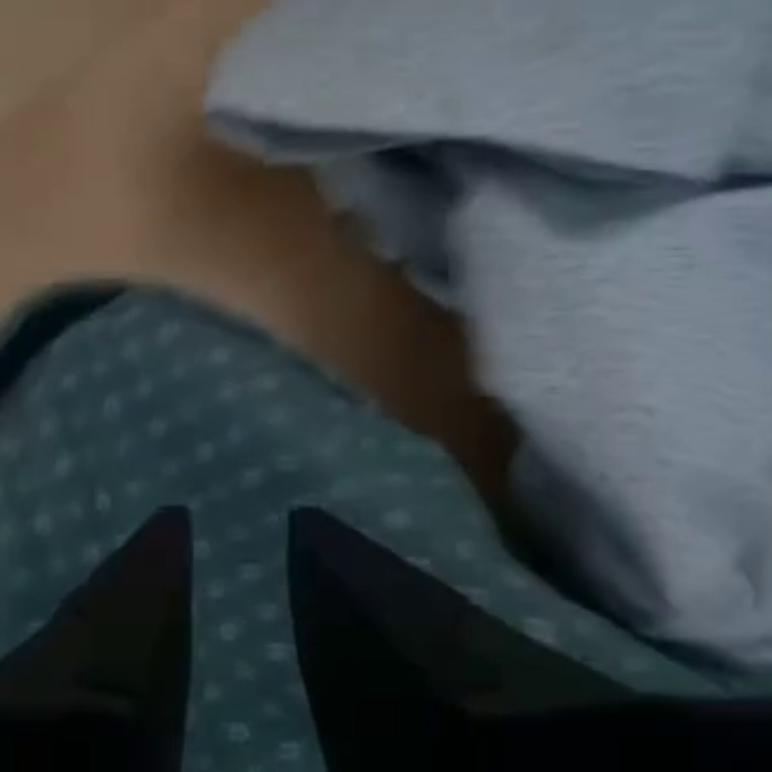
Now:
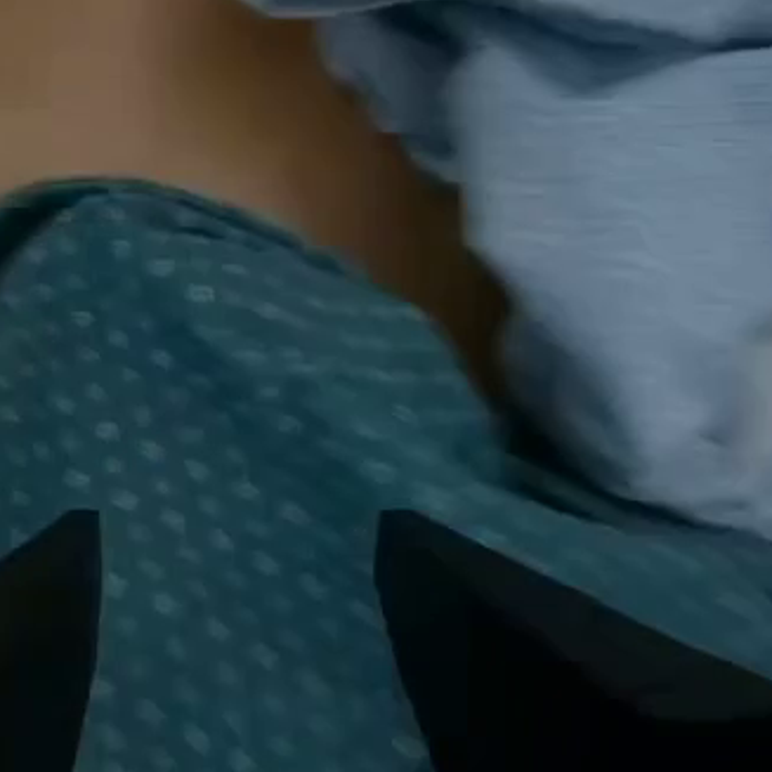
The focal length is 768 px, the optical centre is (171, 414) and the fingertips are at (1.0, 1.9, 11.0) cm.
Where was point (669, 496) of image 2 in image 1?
[700, 634]
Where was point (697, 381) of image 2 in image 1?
[722, 520]
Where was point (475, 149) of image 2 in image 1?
[477, 289]
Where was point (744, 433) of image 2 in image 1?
out of view
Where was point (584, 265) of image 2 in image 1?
[598, 405]
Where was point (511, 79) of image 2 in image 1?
[509, 222]
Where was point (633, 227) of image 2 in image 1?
[646, 365]
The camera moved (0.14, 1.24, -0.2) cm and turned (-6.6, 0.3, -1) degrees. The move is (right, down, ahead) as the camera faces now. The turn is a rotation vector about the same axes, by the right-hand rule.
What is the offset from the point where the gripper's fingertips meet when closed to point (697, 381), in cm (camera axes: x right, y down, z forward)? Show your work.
Same point in image 1: (722, 520)
Lens distortion: small
Corrected for the turn = (722, 520) rotated by (6.6, -0.3, 1) degrees = (709, 440)
Shift in y = 440 - 381 = 59 px
Pixels from centre = 440 - 414 = 26 px
Depth = (focal length * move down - pixels from centre * move ahead) / shift = (768 * 1.24 - 26 * (-0.2)) / 59 = (952.32 - (-5.2)) / 59 = 957.52 / 59 = 16.2 cm
Right of the camera: about 11.3 cm
Down from the camera: about -0.7 cm
Offset = (right, down, depth) - fingertips = (11.3, -0.7, 16.2) - (1.0, 1.9, 11.0) = (10.3, -2.6, 5.2) cm
Is that point where the fingertips would close? no
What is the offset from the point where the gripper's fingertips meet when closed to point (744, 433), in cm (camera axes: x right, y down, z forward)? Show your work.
Same point in image 1: out of view, so can't triangulate
Depth: about 15.9 cm
Right of the camera: about 12.1 cm
Down from the camera: about 0.4 cm
Offset = (right, down, depth) - fingertips = (12.1, 0.4, 15.9) - (1.0, 1.9, 11.0) = (11.1, -1.5, 4.9) cm
Is that point where the fingertips would close? no
